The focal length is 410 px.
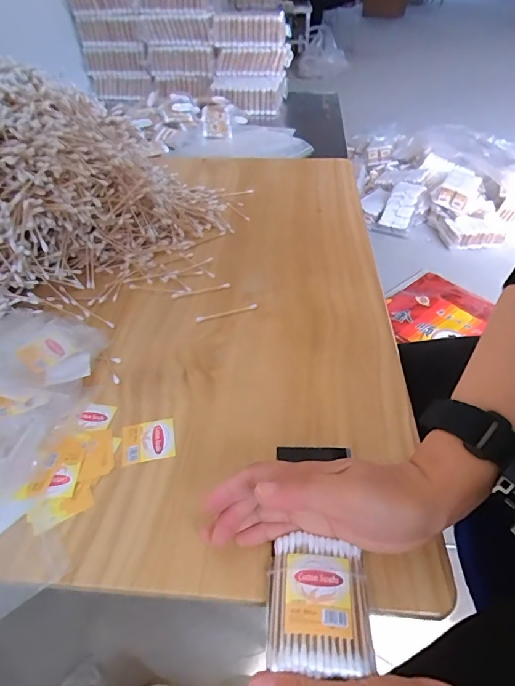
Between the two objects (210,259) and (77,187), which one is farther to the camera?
(210,259)

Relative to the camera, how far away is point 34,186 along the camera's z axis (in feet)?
1.46

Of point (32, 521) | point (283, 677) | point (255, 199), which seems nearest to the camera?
point (283, 677)

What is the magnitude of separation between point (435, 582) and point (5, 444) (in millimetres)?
331

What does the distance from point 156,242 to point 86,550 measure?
406mm

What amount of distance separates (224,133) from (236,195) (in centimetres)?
45.1

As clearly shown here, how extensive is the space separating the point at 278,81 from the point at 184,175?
0.69m

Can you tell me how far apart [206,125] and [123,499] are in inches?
40.13

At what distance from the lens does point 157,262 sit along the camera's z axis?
0.55 meters

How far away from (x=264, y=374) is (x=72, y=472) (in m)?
0.18

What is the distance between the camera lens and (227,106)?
113.5 cm

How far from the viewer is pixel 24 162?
433mm

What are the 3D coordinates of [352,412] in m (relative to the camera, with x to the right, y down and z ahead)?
(0.083, 0.061, 0.360)

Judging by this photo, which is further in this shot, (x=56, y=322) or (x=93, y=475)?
(x=56, y=322)

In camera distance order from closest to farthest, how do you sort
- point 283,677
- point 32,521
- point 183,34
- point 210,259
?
point 283,677, point 32,521, point 210,259, point 183,34

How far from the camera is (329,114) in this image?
51.02 inches

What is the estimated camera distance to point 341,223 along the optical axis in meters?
0.63

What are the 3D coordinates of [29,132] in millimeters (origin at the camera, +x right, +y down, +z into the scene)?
(-247, -228, 445)

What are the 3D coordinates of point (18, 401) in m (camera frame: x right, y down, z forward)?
(-0.208, 0.051, 0.358)

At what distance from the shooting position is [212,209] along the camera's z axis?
0.64 meters

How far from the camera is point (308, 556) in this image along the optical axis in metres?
0.26

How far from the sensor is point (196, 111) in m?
1.10

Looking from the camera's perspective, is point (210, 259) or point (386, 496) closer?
point (386, 496)
